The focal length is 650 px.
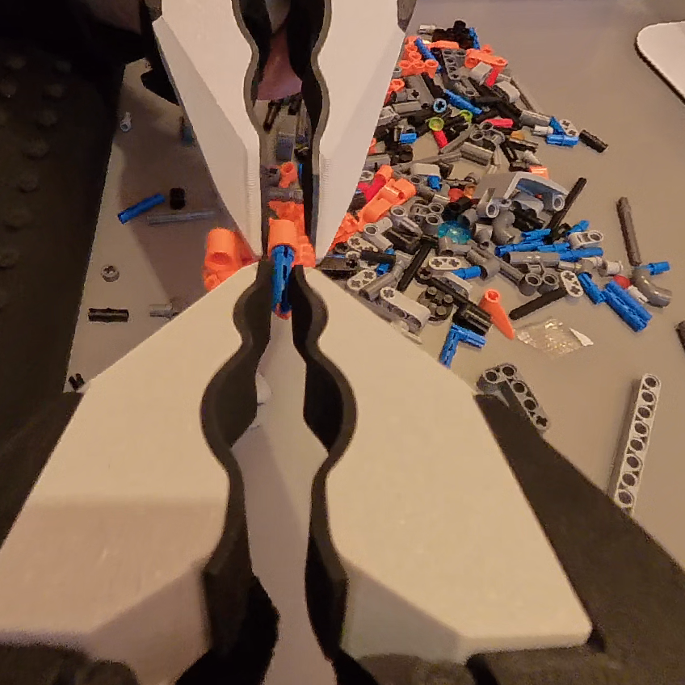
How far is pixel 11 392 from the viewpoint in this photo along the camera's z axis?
0.722ft

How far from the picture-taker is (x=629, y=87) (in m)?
0.41

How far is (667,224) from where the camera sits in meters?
0.35

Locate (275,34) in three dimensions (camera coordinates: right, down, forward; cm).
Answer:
(-2.4, -10.4, 21.5)

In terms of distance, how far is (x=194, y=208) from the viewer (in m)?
0.31

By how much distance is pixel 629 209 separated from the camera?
1.127 ft

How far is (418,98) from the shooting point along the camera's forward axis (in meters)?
0.37

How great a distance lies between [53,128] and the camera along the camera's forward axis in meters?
0.29

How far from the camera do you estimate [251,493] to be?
0.768 feet

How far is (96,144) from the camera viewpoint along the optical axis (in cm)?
30.3
